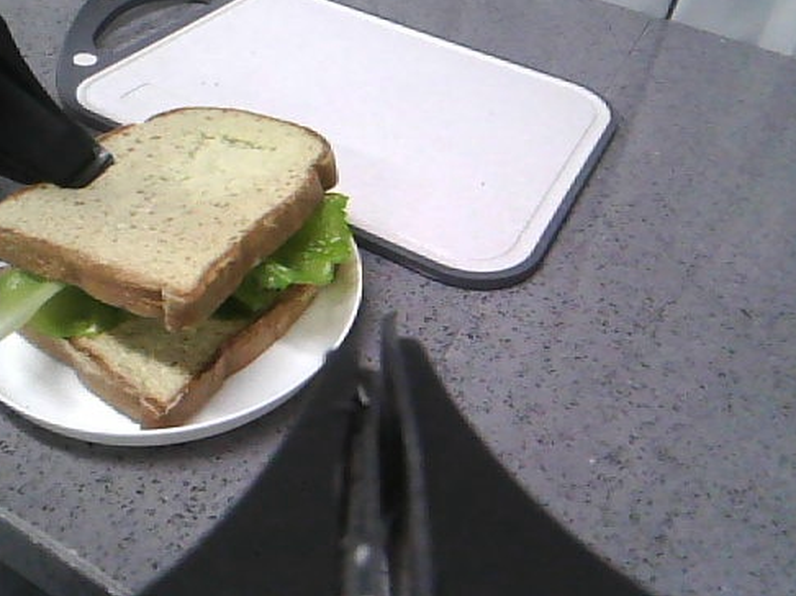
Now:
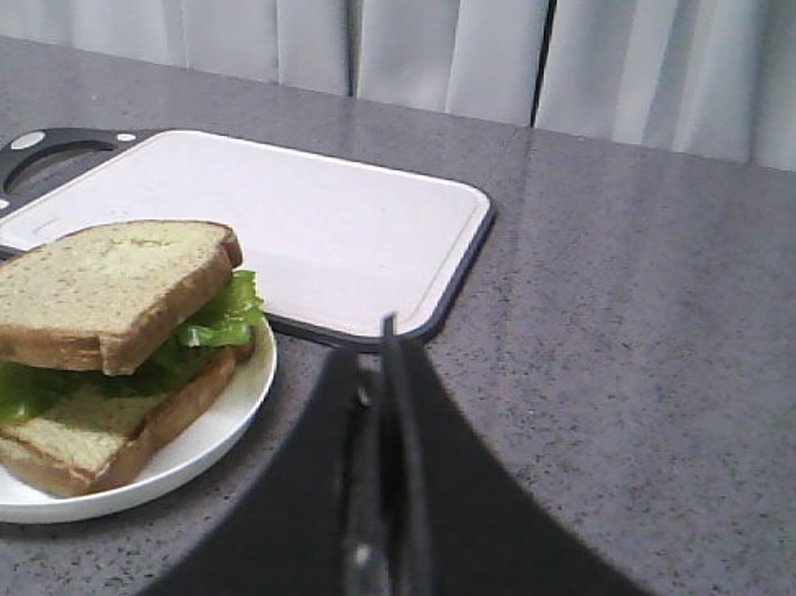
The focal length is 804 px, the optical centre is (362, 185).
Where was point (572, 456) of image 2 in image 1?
[670, 442]
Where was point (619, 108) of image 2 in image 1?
[776, 9]
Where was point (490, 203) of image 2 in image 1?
[611, 116]
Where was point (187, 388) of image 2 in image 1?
[266, 316]
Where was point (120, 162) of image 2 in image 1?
[214, 21]
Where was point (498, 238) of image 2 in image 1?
[615, 160]
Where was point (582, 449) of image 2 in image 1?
[682, 435]
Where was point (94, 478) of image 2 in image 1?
[164, 411]
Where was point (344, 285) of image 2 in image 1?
[440, 202]
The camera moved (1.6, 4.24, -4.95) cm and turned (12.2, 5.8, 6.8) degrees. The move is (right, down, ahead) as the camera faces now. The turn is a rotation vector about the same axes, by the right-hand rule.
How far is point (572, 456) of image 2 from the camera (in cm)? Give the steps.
Same point in image 1: (670, 442)
Lens distortion: small
With the camera's turn undone = (670, 442) rotated by (-12.2, -5.8, -6.8) degrees = (643, 596)
Disparity in y = 596 - 456 = 140 px
Pixels from centre = 596 - 185 = 411 px
Depth = (focal length × move down - pixels from centre × move ahead) / disparity = (804 × 4.24 - 411 × (-4.95)) / 140 = (3408.96 - (-2034.45)) / 140 = 5443.41 / 140 = 38.9 cm
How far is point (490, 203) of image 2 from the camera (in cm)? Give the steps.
Same point in image 1: (611, 116)
Lens distortion: small
With the camera's turn undone = (611, 116) rotated by (-12.2, -5.8, -6.8) degrees = (525, 264)
Disparity in y = 264 - 203 = 61 px
Pixels from centre = 264 - 185 = 79 px
Depth = (focal length × move down - pixels from centre × move ahead) / disparity = (804 × 4.24 - 79 × (-4.95)) / 61 = (3408.96 - (-391.05)) / 61 = 3800.01 / 61 = 62.3 cm
